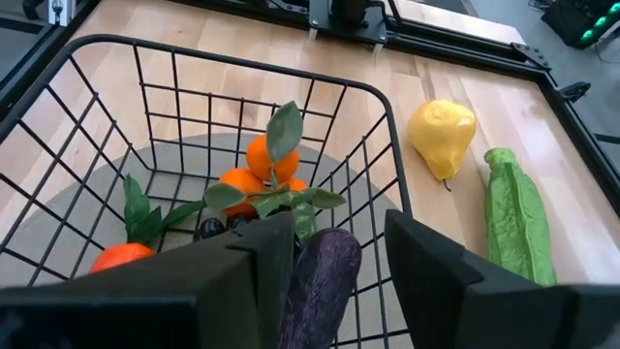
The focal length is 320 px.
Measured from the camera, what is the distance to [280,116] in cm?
23.6

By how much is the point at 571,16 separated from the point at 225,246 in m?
3.92

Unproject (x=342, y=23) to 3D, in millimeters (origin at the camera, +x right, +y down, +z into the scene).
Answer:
(52, -237, 492)

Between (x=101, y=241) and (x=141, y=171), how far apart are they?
7.4 cm

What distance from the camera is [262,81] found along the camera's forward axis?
16.04 inches

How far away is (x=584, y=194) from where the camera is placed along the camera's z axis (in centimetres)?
42.7

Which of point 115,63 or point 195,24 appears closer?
point 115,63

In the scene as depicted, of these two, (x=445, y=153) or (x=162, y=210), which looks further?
(x=445, y=153)

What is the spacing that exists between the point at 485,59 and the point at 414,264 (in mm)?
589

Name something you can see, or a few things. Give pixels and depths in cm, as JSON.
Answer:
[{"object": "purple eggplant", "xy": [325, 281], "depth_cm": 17.2}]

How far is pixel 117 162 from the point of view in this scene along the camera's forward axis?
0.977 ft

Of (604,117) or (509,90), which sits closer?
(509,90)

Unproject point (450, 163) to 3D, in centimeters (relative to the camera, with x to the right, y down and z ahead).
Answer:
(15.8, -1.2, 34.9)

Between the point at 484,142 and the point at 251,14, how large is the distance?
1.301 feet

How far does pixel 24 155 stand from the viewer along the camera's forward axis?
284 millimetres

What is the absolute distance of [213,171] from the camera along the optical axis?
1.043ft

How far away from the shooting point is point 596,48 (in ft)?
10.29

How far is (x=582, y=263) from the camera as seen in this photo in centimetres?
35.9
